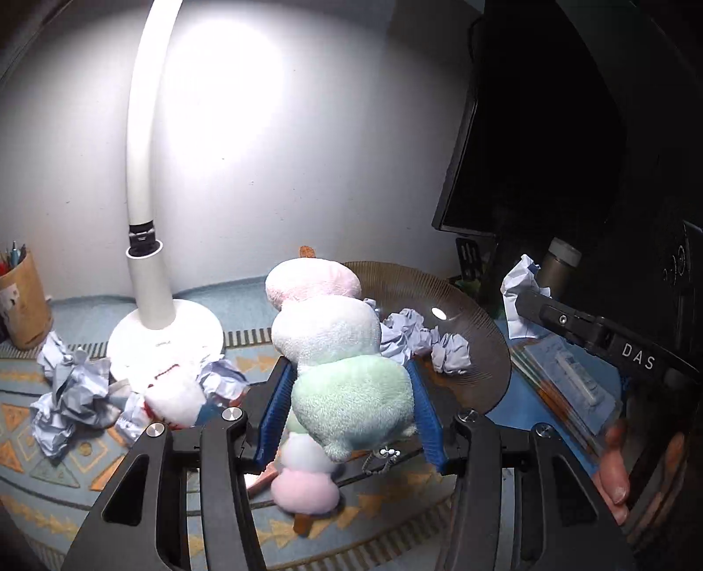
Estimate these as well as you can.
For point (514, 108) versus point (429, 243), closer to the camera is point (514, 108).
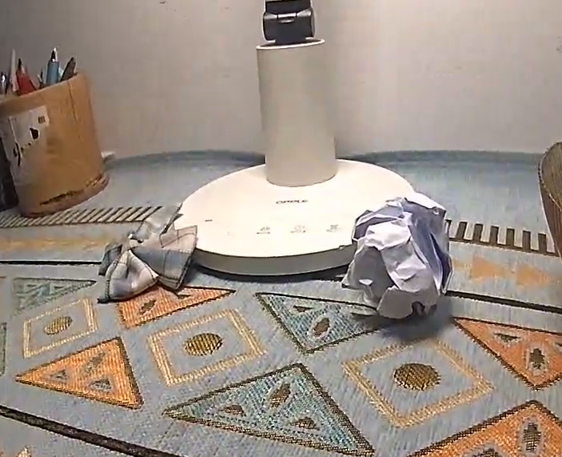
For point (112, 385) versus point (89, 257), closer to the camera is point (112, 385).
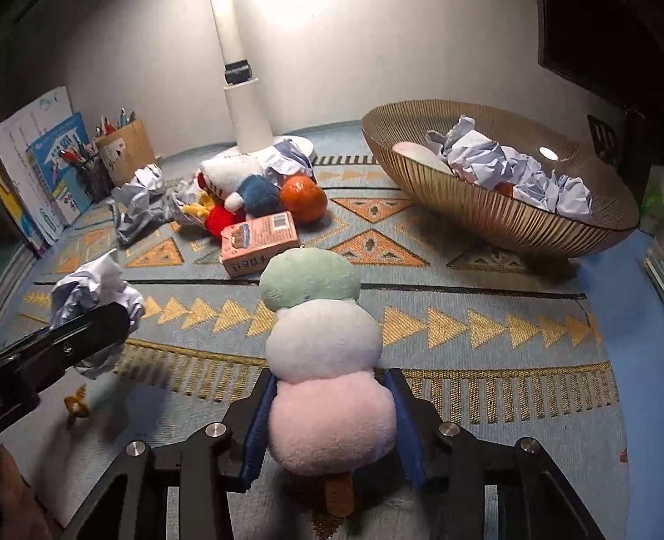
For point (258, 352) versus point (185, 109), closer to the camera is point (258, 352).
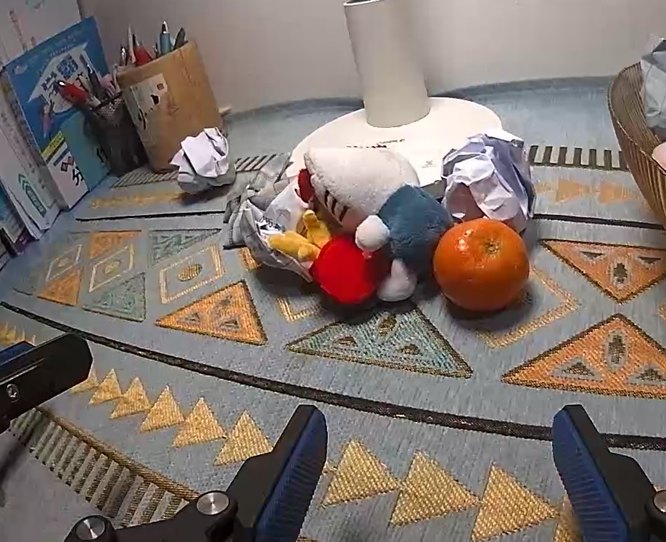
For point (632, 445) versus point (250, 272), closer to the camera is point (632, 445).
